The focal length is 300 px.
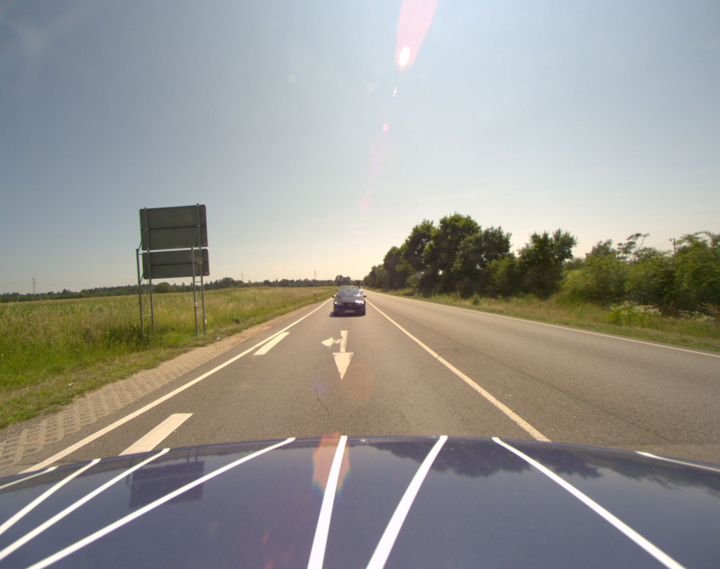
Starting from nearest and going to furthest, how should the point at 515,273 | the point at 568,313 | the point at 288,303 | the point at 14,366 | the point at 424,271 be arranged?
the point at 14,366 → the point at 568,313 → the point at 515,273 → the point at 288,303 → the point at 424,271

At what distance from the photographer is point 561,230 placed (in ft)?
69.7

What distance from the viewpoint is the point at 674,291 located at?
11531 mm

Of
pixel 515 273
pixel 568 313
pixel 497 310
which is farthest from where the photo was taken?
pixel 515 273

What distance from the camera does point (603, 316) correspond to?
478 inches

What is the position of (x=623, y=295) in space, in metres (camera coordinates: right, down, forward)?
(11.78, 0.50, 13.91)

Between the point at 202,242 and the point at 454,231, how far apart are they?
3236 centimetres

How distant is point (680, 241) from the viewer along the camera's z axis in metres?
12.2

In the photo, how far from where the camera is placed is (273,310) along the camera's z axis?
20.8m

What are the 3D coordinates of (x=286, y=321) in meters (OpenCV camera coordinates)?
(-3.52, 1.79, 13.89)

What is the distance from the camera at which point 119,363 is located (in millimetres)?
6521

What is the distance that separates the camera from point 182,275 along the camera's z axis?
9.53 m

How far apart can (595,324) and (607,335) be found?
2854mm

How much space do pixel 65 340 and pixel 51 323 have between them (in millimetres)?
549

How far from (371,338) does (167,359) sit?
5.51 metres

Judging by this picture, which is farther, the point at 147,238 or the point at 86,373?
the point at 147,238

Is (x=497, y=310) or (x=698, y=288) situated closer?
(x=698, y=288)

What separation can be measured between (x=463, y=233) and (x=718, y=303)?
2938 centimetres

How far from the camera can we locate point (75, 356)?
6.68m

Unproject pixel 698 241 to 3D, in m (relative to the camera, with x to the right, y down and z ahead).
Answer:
(12.75, -1.59, 11.92)

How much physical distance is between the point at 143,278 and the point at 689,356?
1458 centimetres

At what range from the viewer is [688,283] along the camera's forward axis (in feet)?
34.9

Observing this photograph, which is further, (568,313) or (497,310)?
(497,310)
